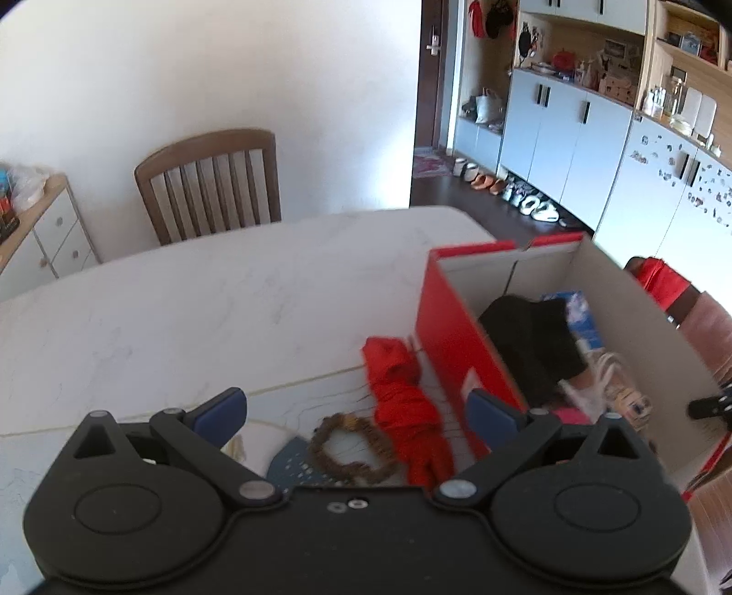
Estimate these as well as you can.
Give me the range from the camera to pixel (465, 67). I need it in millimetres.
approximately 2215 mm
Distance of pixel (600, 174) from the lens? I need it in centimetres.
approximately 146.2 cm
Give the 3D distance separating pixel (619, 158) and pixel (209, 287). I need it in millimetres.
approximately 1977 mm
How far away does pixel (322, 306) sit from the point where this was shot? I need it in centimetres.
approximately 38.5 cm
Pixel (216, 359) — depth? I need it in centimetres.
approximately 33.0 cm
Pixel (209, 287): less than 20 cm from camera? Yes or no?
no
